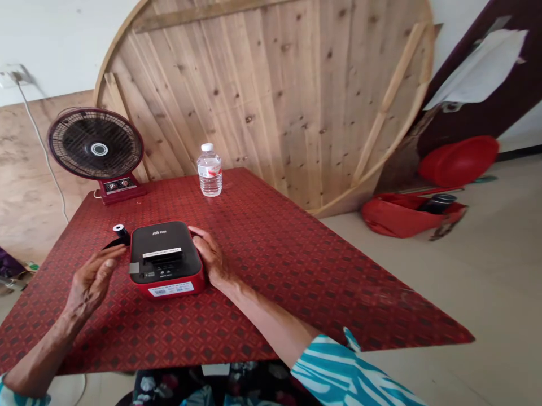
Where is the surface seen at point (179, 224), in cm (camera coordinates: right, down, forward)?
(-17.1, 6.3, 35.4)

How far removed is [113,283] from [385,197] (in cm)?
206.3

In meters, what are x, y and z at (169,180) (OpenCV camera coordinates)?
(-0.400, -0.134, 0.722)

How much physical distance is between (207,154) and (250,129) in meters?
0.539

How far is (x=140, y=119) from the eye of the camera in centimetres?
61.8

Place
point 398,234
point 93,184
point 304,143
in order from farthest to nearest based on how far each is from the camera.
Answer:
point 398,234 > point 304,143 > point 93,184

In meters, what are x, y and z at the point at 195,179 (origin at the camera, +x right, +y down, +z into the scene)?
(-0.286, -0.132, 0.745)

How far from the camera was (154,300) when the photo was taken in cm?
29.2

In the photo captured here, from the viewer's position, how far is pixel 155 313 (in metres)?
0.280

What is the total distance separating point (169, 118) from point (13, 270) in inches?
78.93

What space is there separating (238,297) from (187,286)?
8.2 cm

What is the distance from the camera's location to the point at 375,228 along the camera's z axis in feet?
7.113

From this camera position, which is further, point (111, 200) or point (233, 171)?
point (233, 171)

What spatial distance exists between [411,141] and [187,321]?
253.0cm

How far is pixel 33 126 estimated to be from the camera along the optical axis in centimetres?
38.4

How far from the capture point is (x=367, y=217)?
222.9 centimetres

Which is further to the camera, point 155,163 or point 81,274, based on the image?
point 155,163

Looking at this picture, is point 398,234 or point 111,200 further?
point 398,234

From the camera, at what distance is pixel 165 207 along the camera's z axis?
54.4cm

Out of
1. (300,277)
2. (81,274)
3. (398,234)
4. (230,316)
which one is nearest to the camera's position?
(81,274)

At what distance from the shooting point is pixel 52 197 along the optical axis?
58.4cm

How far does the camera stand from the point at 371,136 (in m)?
1.533

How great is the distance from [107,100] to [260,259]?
2.918 ft
